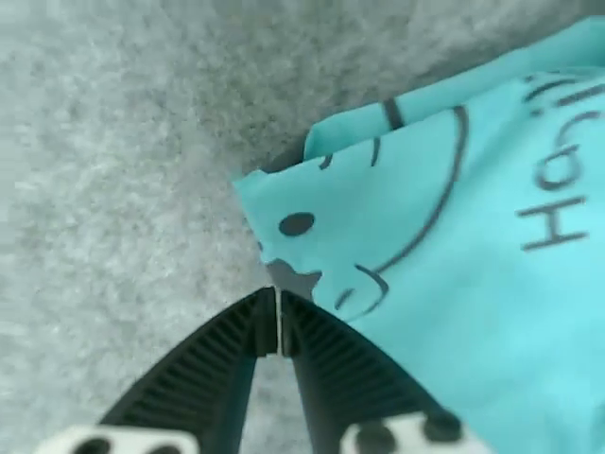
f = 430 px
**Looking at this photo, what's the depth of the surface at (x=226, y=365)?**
about 9.7 cm

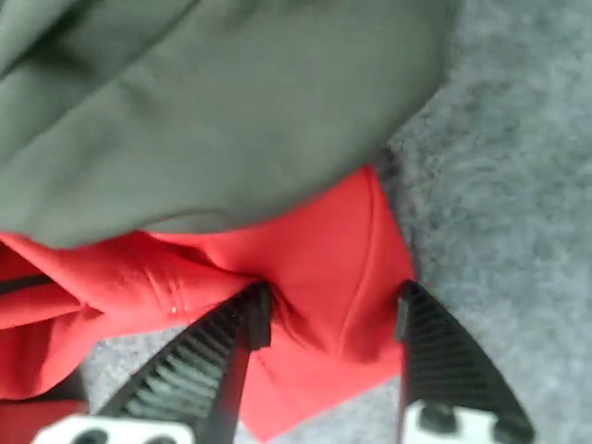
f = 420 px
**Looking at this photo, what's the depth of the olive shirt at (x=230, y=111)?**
about 9.4 cm

